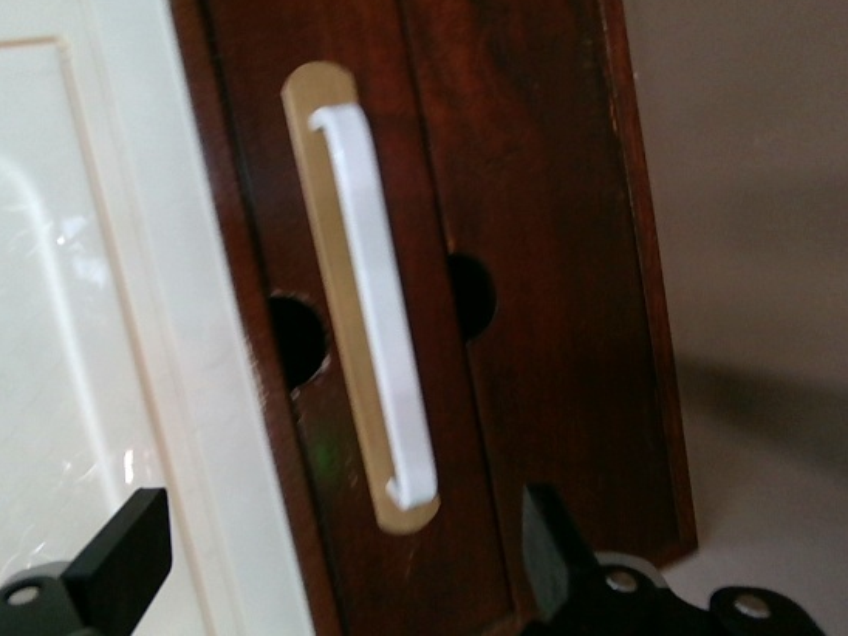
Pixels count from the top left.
the handle z distance from camera = 22.7 centimeters.
longest side of the handle = 20.9 centimeters.
